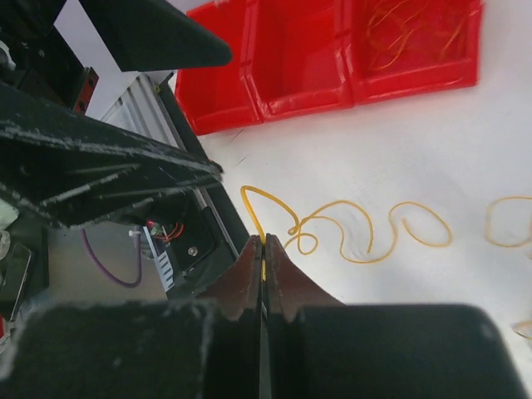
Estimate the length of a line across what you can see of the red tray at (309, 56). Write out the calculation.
Actual size ≈ 34.8 cm
Edge pixels: (179, 73), (480, 19)
Size in pixels = √((480 - 179)² + (73 - 19)²) = 306 px
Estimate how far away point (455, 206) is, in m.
0.319
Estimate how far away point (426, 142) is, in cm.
34.5
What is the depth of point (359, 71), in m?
0.340
